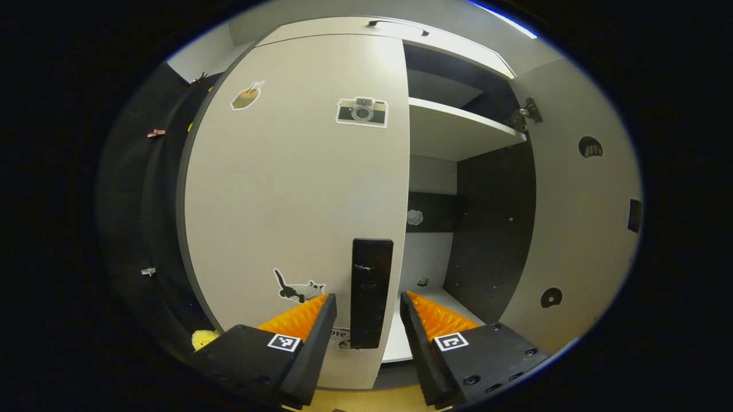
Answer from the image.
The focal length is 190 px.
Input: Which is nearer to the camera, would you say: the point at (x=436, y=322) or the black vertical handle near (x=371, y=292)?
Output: That would be the point at (x=436, y=322).
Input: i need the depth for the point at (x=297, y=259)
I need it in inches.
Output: I'd estimate 6.2 in.
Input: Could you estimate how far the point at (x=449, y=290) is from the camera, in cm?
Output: 47.0 cm.
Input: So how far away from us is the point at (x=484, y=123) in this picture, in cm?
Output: Roughly 20.9 cm.
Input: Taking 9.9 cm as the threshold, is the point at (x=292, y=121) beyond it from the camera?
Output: Yes.
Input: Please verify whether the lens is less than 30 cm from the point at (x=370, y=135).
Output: Yes.
